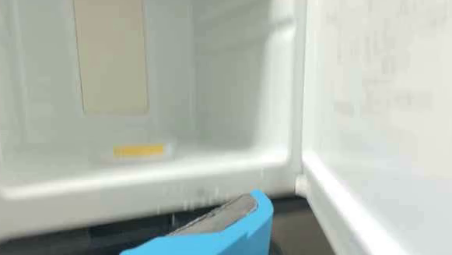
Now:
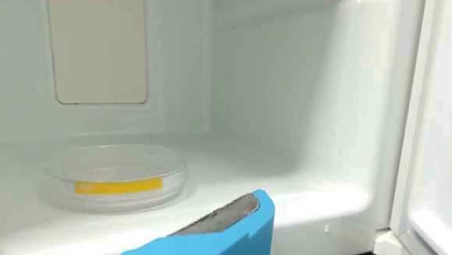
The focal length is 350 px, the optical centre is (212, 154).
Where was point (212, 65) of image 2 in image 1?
[195, 81]
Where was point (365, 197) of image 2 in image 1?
[287, 155]
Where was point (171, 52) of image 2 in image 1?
[165, 72]
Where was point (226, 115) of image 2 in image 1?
[206, 116]
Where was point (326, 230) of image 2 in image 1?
[261, 175]
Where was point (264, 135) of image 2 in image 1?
[231, 126]
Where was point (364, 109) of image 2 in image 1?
[282, 103]
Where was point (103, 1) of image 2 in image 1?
[116, 38]
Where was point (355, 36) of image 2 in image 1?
[275, 60]
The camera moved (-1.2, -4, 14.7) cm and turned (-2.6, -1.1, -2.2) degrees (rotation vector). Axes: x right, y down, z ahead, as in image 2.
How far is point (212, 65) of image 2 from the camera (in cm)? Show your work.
Match in image 1: (195, 81)
Lens distortion: small
With the camera's turn undone = (195, 81) rotated by (2.6, 1.1, 2.2) degrees = (205, 64)
Disparity in x = 205 − 212 = -7 px, too small to triangulate
Depth by eye ≈ 41.1 cm
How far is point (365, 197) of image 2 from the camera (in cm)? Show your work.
Match in image 1: (287, 155)
Lens distortion: small
With the camera's turn undone = (287, 155) rotated by (2.6, 1.1, 2.2) degrees = (294, 142)
Disparity in x = 294 − 365 = -71 px
Pixels from centre = 294 − 212 = 82 px
Depth = (focal length × move right − pixels from centre × move ahead) ÷ disparity = (350 × (-1.2) − 82 × 14.7) ÷ (-71) = (-420 − 1205.4) ÷ (-71) = -1625.4 ÷ (-71) = 22.9 cm
